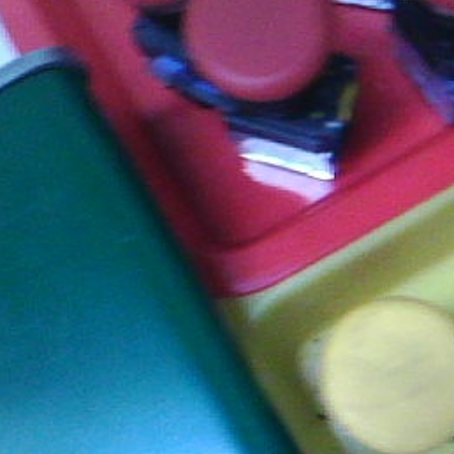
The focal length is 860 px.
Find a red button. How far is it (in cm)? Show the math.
Location: (257, 16)
Edges: (183, 29), (329, 29)
Span in pixels = 329 - 183 = 146 px
Actual span ≈ 3.8 cm
Depth = focal length · actual span / span in pixels = 860 · 3.8 / 146 = 22.4 cm
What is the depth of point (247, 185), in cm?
29.6
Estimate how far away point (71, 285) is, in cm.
22.5
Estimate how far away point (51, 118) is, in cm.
23.3
